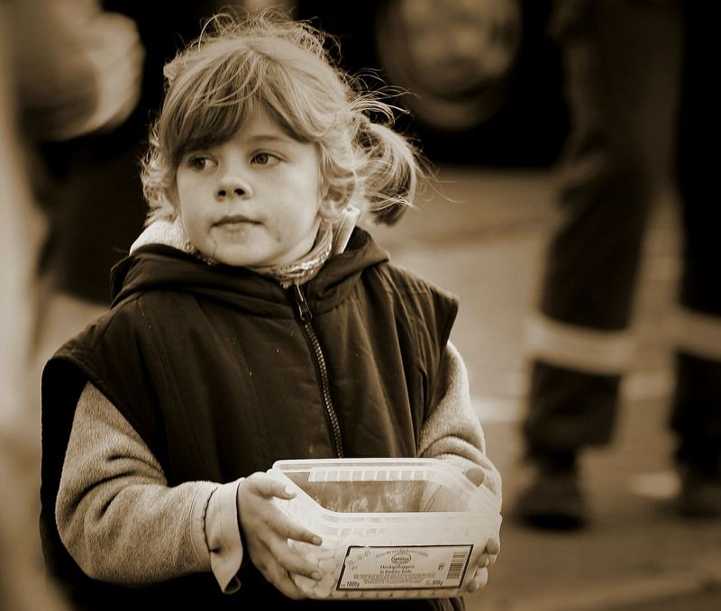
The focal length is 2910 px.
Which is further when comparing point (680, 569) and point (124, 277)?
point (680, 569)

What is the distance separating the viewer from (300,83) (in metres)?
4.13

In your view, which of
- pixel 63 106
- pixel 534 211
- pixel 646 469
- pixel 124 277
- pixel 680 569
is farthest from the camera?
pixel 534 211

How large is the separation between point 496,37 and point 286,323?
11.0 meters

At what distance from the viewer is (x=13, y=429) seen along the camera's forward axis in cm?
359

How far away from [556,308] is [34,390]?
8.05 ft

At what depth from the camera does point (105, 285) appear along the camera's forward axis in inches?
230

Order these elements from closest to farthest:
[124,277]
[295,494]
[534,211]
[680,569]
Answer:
1. [295,494]
2. [124,277]
3. [680,569]
4. [534,211]

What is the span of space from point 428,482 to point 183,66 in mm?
705

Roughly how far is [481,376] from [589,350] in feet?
8.99

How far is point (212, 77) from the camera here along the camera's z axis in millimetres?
4027

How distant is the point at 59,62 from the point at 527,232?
9869 mm

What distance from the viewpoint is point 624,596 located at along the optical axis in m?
7.25

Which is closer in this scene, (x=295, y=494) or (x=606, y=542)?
(x=295, y=494)

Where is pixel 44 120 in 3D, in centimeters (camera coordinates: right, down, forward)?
(-58, -34, 539)

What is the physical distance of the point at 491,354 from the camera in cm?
1113

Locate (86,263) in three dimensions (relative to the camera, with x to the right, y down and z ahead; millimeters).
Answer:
(-555, -85, 5891)

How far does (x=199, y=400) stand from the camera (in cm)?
387

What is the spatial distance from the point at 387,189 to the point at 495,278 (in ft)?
29.1

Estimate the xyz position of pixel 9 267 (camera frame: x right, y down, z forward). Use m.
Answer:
(-0.56, -0.06, 4.67)

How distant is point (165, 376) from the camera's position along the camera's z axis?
3859mm

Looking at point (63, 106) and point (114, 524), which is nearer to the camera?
point (114, 524)

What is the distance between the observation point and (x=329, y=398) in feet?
13.3
